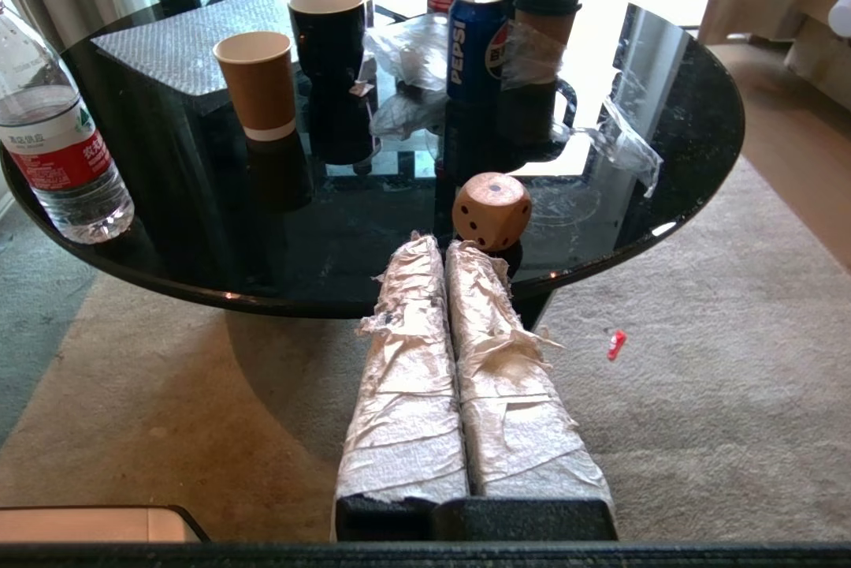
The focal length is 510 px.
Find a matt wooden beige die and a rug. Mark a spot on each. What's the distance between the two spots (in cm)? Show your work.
Matt wooden beige die: pixel (492, 210), depth ≈ 40.9 cm
Rug: pixel (187, 409), depth ≈ 85.1 cm
Gap across the image ≈ 50.4 cm
Depth gap = 85.1 − 40.9 = 44.2 cm
Distance = √(gap across the image² + depth gap²) = √(50.4² + 44.2²) = 67.0 cm
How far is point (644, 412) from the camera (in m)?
0.822
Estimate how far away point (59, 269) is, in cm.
110.0
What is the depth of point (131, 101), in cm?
64.7
